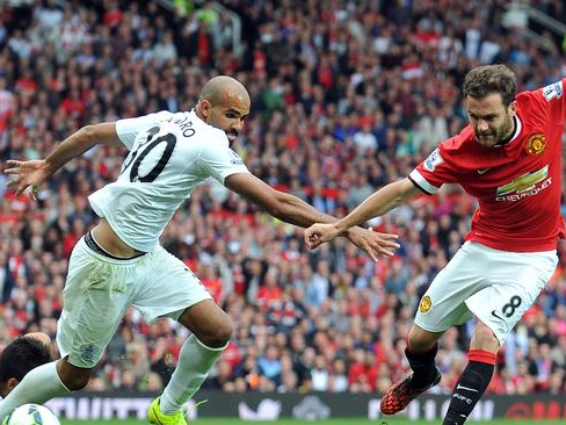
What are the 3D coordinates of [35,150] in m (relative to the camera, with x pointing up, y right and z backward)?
(0.97, -3.87, -40.59)

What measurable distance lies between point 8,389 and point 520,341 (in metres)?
20.7

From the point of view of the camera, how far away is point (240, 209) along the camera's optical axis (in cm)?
4157

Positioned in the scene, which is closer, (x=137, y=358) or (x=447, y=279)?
(x=447, y=279)

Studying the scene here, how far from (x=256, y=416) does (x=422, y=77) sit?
20023 mm

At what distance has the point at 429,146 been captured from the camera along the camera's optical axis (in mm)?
48420

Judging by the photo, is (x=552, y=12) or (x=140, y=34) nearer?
(x=140, y=34)

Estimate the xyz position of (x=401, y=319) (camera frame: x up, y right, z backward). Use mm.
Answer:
(-1607, 1781, -38895)

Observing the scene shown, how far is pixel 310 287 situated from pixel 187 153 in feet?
70.8

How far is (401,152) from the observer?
47643 millimetres

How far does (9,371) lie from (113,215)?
60.0 inches

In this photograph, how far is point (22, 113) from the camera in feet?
139

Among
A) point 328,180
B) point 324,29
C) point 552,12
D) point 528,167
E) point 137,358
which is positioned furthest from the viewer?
point 552,12

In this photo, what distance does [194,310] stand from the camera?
19.0 metres

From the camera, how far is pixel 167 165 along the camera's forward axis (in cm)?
1815

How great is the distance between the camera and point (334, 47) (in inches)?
2054

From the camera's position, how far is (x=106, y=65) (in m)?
45.9

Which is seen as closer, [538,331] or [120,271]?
[120,271]

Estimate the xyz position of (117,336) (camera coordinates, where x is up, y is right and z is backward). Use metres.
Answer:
(-1.65, -2.21, -34.77)

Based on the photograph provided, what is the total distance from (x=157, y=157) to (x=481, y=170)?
7.47ft

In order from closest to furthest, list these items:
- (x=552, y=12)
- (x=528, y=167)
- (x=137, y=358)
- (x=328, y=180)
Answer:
(x=528, y=167) → (x=137, y=358) → (x=328, y=180) → (x=552, y=12)

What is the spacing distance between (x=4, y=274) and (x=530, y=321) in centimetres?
851

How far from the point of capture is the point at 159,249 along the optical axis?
19.2 m
